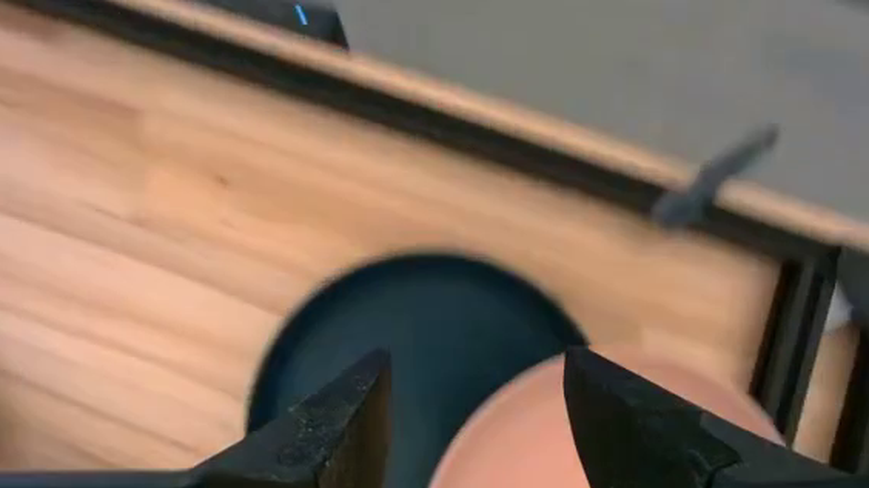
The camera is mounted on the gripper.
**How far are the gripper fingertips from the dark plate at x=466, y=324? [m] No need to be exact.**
0.19 meters

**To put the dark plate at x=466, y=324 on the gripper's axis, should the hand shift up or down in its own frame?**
down

